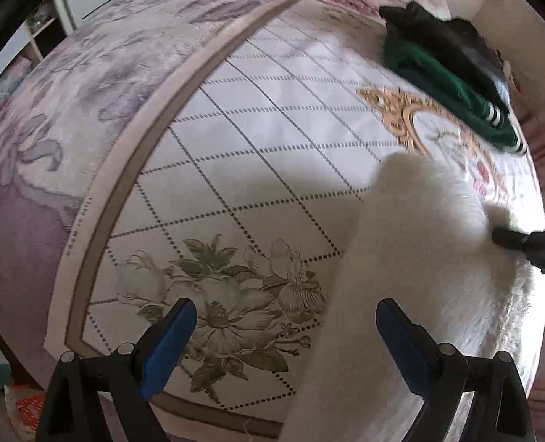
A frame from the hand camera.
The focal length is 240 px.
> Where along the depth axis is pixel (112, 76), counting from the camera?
24.2cm.
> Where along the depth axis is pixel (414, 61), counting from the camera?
28.4cm.
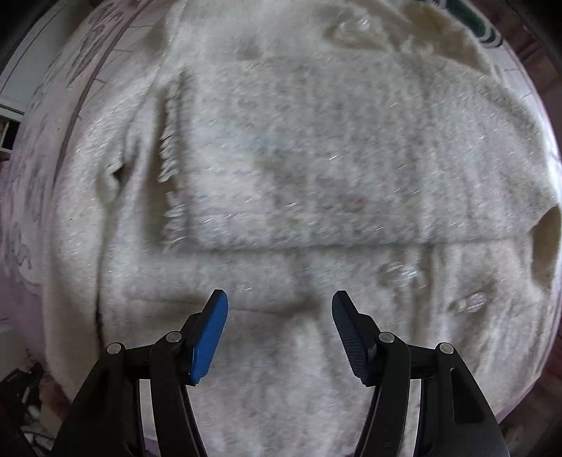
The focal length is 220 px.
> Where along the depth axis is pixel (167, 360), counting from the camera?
6.0cm.
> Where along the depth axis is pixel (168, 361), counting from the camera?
6.0cm.
